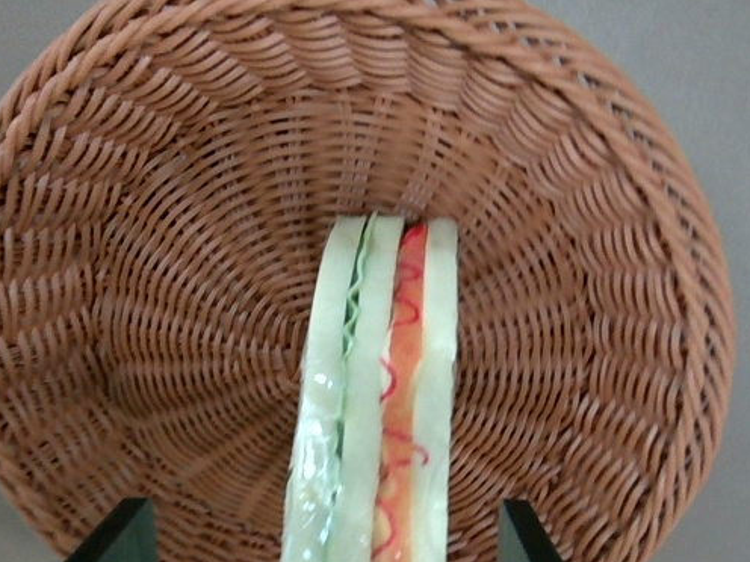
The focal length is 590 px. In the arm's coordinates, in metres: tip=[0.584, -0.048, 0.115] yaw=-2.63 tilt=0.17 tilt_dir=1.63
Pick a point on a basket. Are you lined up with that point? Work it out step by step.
Basket: at (164, 172)
Where the gripper would land: (338, 475)
Error right in the picture ≈ -0.080 m
Error up in the picture ≈ 0.085 m
Picture right, in the arm's axes = (cos(yaw), sin(yaw)) = (cos(-2.63), sin(-2.63)) = (-0.872, -0.490)
Picture up, in the arm's axes = (-sin(yaw), cos(yaw)) = (0.490, -0.872)
Move = error right · picture right + error up · picture up = -0.080 · (-0.872, -0.490) + 0.085 · (0.490, -0.872) = (0.111, -0.035) m
New position = tip + move = (0.584, -0.048) + (0.111, -0.035) = (0.695, -0.083) m
Length of the move = √(0.111² + (-0.035)²) = 0.116 m
Lined up (within 0.02 m)? 0.116 ≥ 0.02, so no
